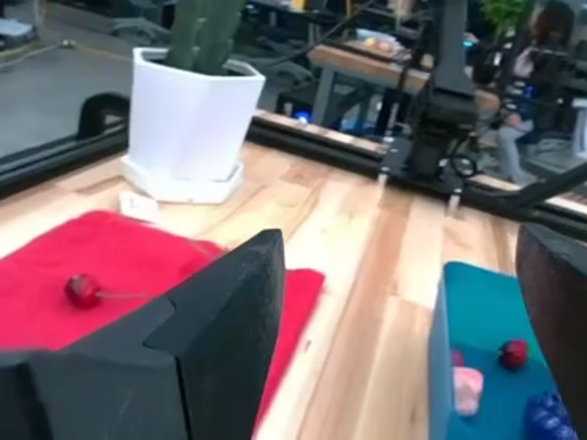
Facing the same way as the lens, would the red cloth at (x=2, y=310) be off to your right or left?
left
From which side should air be blown at the white pot at (x=192, y=108) to move it away from the photo's middle, right or left?
right
